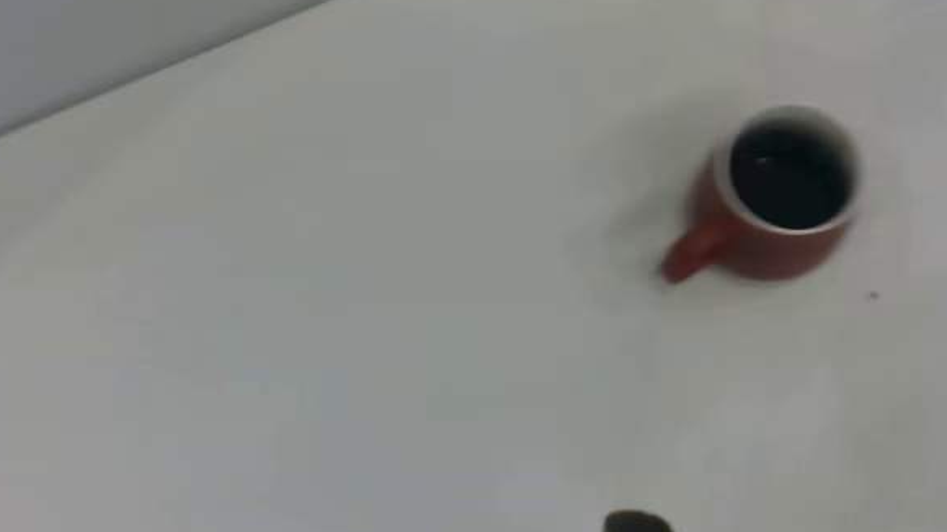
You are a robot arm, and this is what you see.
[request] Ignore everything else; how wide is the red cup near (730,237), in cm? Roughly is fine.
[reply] About 9 cm
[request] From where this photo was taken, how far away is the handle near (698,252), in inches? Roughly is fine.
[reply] About 24 in
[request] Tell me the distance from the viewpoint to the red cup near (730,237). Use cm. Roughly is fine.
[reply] About 61 cm
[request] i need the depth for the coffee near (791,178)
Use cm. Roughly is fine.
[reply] About 64 cm
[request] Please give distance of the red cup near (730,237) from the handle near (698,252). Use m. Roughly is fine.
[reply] About 0.02 m
